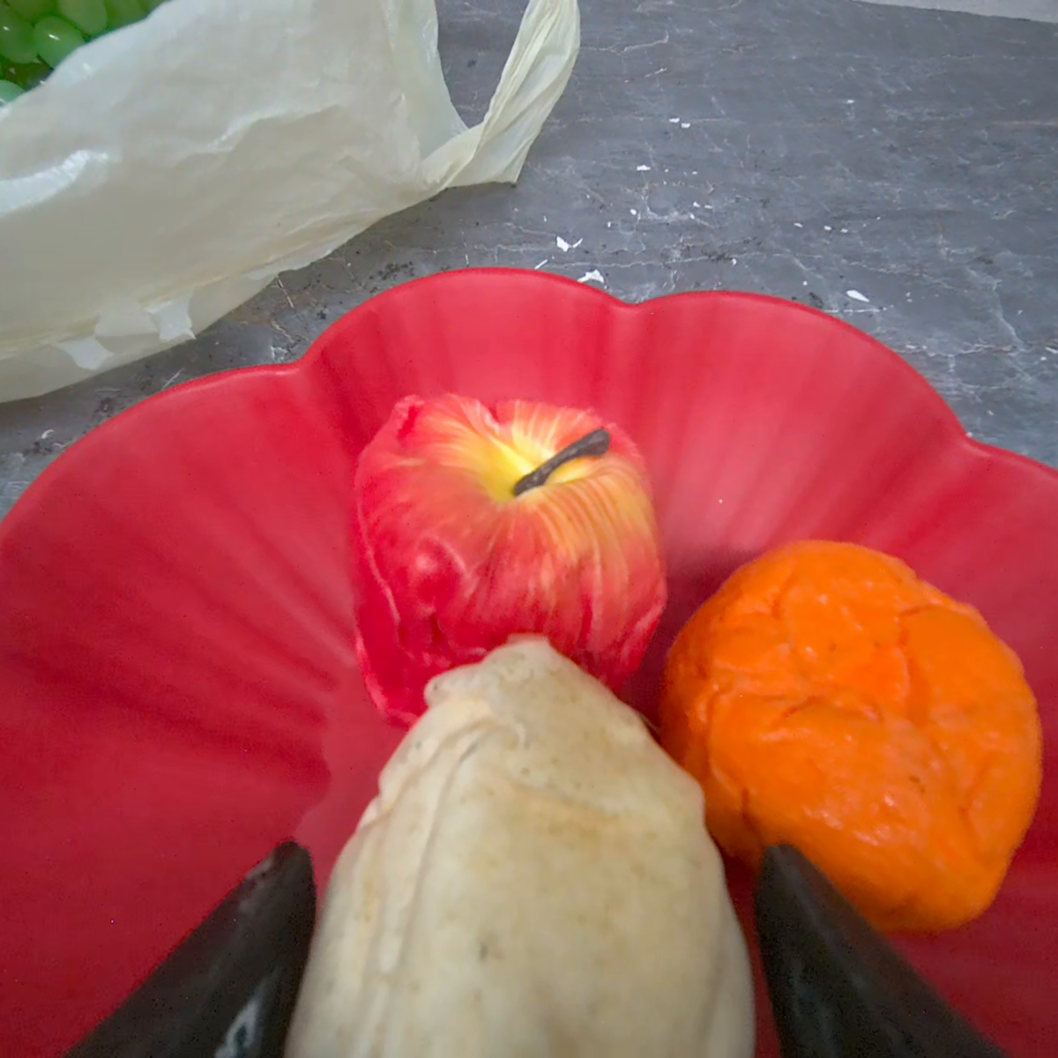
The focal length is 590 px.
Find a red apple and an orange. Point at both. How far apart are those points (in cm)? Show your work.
Red apple: pixel (507, 549), depth ≈ 10.0 cm
Orange: pixel (846, 724), depth ≈ 10.0 cm
Gap in the image plane ≈ 6.4 cm
Depth gap = 10.0 - 10.0 = 0.0 cm
Total distance = √(gap in the image plane² + depth gap²) = √(6.4² + 0.0²) = 6.4 cm
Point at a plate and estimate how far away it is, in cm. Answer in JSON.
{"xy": [78, 642], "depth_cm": 12.0}
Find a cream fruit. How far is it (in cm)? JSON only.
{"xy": [525, 915], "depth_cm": 6.8}
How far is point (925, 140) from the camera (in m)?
0.325
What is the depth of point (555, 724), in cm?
8.2
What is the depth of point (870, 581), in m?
0.114
